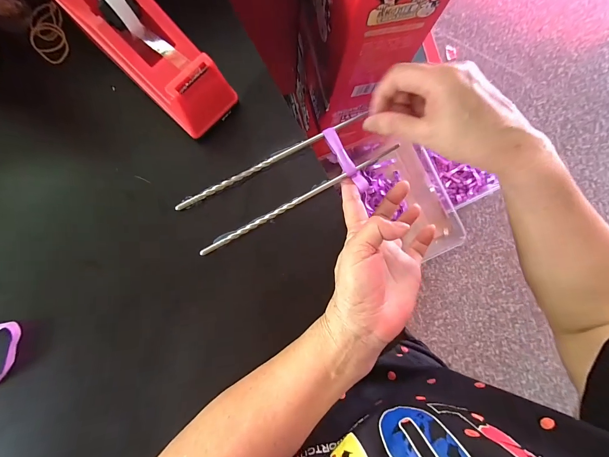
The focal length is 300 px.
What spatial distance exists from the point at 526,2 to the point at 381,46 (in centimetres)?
147.2

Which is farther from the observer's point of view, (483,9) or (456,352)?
(483,9)

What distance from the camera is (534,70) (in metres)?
1.22

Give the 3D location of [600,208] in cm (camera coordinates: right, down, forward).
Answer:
(115.3, -7.6, 115.7)

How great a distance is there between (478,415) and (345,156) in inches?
10.01

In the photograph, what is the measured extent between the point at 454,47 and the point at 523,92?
13.18 inches

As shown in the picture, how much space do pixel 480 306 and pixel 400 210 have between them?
57.2cm

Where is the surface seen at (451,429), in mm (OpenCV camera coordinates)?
(106, 146, 216)

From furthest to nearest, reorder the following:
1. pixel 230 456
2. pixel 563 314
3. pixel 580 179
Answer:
pixel 580 179, pixel 563 314, pixel 230 456

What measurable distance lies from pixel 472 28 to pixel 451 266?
3.275 ft

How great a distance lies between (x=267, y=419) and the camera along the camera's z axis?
22.2cm

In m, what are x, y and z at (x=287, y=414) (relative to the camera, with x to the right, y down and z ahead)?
(-0.013, 0.140, 0.224)

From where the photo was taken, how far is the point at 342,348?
23.2 centimetres

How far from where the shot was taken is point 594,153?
1.22 metres

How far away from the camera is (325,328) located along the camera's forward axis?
0.24m

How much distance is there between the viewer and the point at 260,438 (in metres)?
0.22

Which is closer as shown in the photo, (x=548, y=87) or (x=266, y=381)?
(x=266, y=381)

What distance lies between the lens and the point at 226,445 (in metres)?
0.22

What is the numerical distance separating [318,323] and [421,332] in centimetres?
95.7

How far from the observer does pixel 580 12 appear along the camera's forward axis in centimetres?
127.2

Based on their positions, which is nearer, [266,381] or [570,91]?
[266,381]

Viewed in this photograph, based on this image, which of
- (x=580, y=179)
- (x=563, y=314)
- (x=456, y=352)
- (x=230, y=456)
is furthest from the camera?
(x=580, y=179)

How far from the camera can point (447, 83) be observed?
220 millimetres
